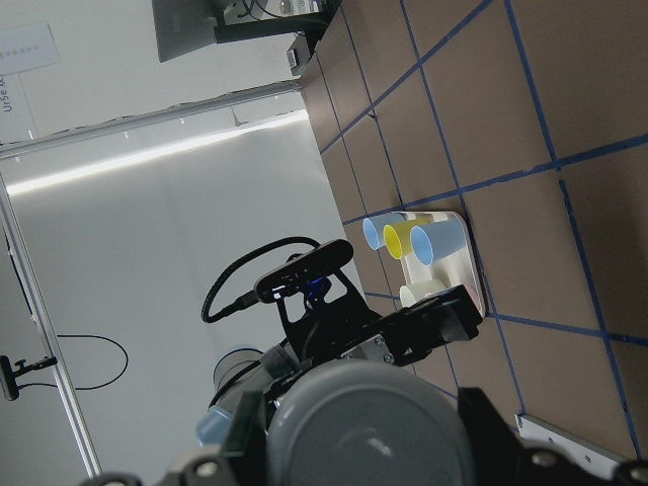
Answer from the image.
How long would a straight line from the spot at [548, 98] to the spot at [332, 267] be (cm)? Just the number. 39.2
How long would a straight line from the spot at [116, 45] to the spot at [169, 256] be (cm)? Just the number. 111.3
How long would a straight line from the spot at [136, 224] to the spot at [185, 20] be (cm)? Just the number. 122.1
Can you tell how far the spot at [116, 45] is from the camera (cm)? Just the number. 235.8
